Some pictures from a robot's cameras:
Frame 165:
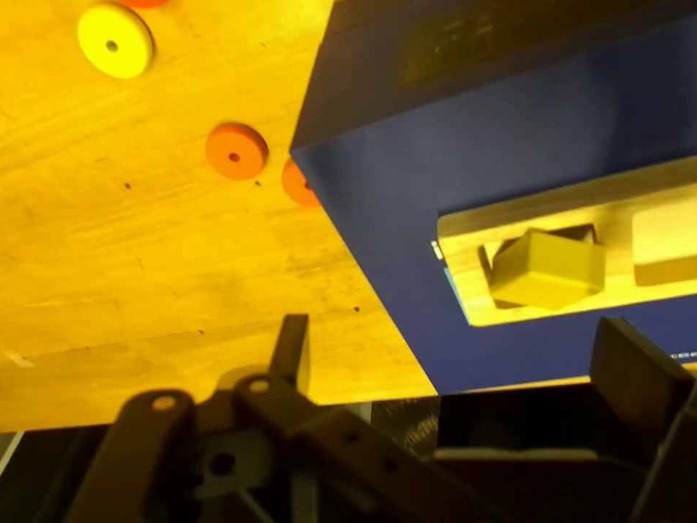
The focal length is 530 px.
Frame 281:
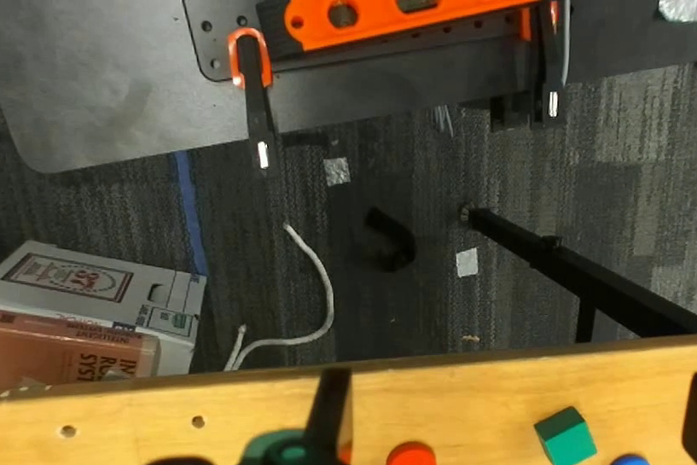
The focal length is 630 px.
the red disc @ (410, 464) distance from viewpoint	17.9 in
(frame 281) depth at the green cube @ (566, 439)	18.1 in
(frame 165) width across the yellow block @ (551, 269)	1.5 in
